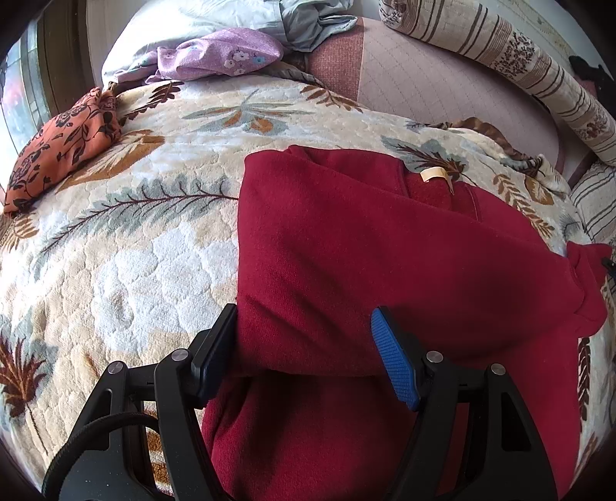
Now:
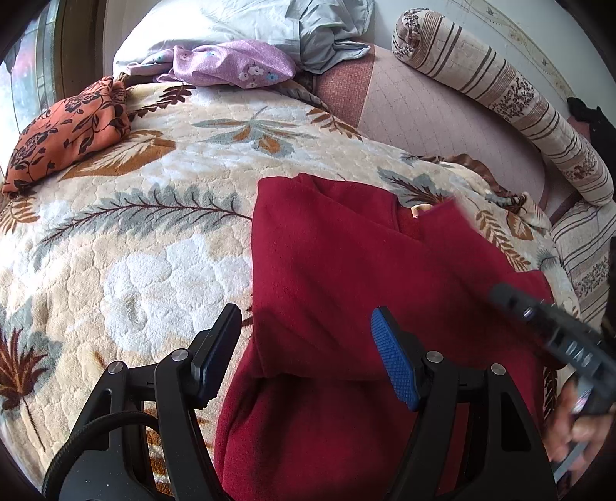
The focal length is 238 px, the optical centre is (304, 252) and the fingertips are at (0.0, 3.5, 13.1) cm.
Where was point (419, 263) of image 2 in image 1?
[433, 228]
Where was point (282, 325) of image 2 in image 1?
[268, 313]
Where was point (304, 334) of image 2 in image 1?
[296, 322]
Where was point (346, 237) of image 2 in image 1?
[344, 205]
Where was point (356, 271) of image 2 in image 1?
[359, 243]
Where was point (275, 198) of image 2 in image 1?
[260, 172]
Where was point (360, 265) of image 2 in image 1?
[363, 236]
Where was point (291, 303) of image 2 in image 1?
[278, 287]
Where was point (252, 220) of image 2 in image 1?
[239, 199]
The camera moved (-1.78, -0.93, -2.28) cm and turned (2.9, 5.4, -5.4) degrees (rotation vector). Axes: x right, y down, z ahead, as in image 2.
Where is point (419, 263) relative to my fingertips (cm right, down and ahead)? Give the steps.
Match in image 1: (433, 228)
Lens distortion: too large to triangulate
Estimated depth ≈ 16.9 cm
Right of the camera ≈ 8.9 cm
Down from the camera ≈ 0.8 cm
From the fingertips = (right, down, depth) − fingertips = (8.9, 0.8, 16.9) − (0.0, 3.5, 13.1) = (8.9, -2.7, 3.8) cm
Between the fingers? no
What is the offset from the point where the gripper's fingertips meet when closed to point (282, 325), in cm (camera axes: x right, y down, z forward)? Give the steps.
Match in image 1: (268, 313)
Lens distortion: small
Without the rotation = (268, 313) rotated by (-2.9, -5.4, 5.4) degrees = (238, 323)
Shift in x = 238 − 282 = -44 px
Pixels from centre = 238 − 304 = -66 px
Depth = (focal length × move right − pixels from centre × move ahead) ÷ shift = (238 × (-1.78) − (-66) × (-2.28)) ÷ (-44) = (-423.64 − 150.48) ÷ (-44) = -574.12 ÷ (-44) = 13.0 cm
Right of the camera = (x − centre x) × depth ÷ focal length = (282 − 304) × 13.0 ÷ 238 = -1.2 cm
Down from the camera = (y − centre y) × depth ÷ focal length = (325 − 252) × 13.0 ÷ 238 = 4.0 cm
From the fingertips = (right, down, depth) − fingertips = (-1.2, 4.0, 13.0) − (0.0, 3.5, 13.1) = (-1.2, 0.5, -0.1) cm
Between the fingers? yes
